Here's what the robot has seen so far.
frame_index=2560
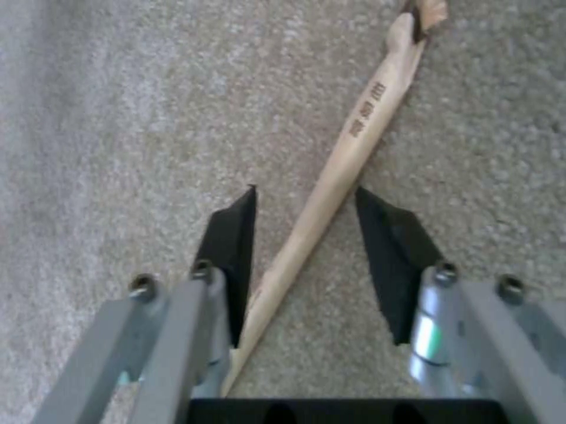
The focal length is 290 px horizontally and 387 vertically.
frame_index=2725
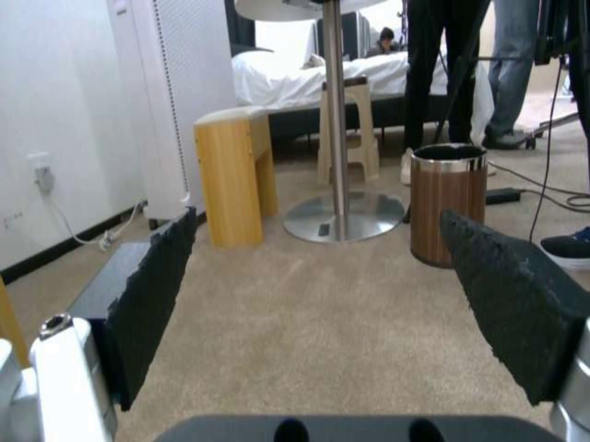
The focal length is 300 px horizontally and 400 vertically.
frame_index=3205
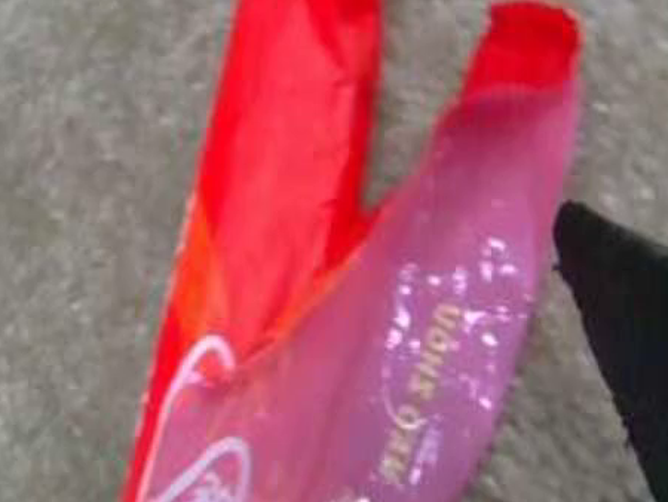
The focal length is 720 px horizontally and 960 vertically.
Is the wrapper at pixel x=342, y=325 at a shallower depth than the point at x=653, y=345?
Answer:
no
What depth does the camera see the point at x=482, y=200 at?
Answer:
approximately 15.0 cm
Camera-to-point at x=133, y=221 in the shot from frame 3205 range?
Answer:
approximately 20.0 cm
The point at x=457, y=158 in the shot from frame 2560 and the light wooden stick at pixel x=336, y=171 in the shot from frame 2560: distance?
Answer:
approximately 6.5 cm
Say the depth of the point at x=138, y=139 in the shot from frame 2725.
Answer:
approximately 146.6 cm
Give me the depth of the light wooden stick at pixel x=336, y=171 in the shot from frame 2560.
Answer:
approximately 15.9 cm
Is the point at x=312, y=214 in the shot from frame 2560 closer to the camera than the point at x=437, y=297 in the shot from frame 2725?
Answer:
yes
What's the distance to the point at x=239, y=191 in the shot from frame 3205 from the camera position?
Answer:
approximately 15.9 cm
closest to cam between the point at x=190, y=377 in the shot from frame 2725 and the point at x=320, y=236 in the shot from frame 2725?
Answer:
the point at x=190, y=377 in the shot from frame 2725
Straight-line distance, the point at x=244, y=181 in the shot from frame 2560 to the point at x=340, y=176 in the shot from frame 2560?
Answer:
approximately 6.7 cm
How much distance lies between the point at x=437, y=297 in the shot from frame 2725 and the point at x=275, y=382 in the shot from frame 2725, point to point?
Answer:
approximately 53.1 cm
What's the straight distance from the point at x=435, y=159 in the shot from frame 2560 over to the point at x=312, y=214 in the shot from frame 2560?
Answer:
approximately 7.1 cm
